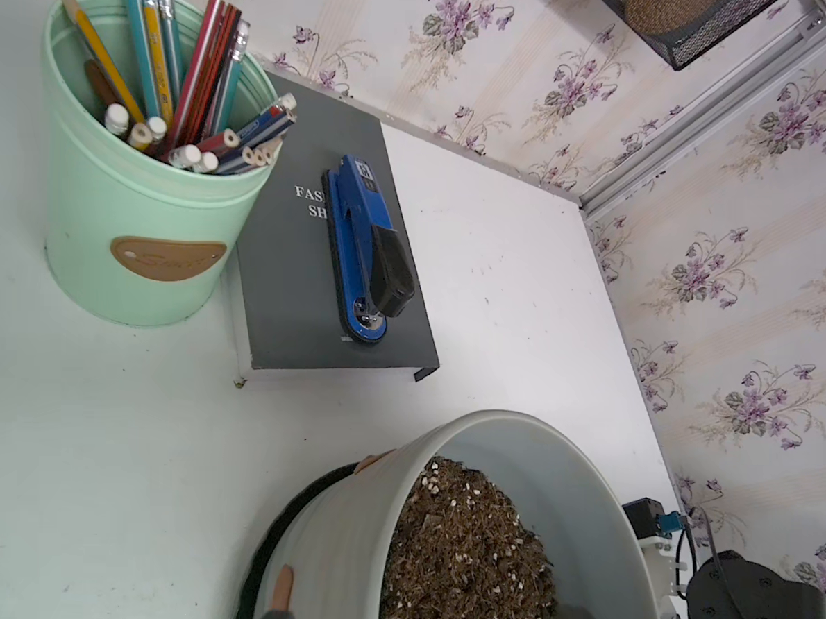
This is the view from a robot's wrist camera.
**Question:** which one is more distant the blue stapler or the mint-green pencil cup
A) the blue stapler
B) the mint-green pencil cup
**Answer:** A)

**Question:** Give me a length estimate for the blue stapler.
A) 3 cm
B) 29 cm
C) 14 cm
D) 7 cm
**Answer:** C)

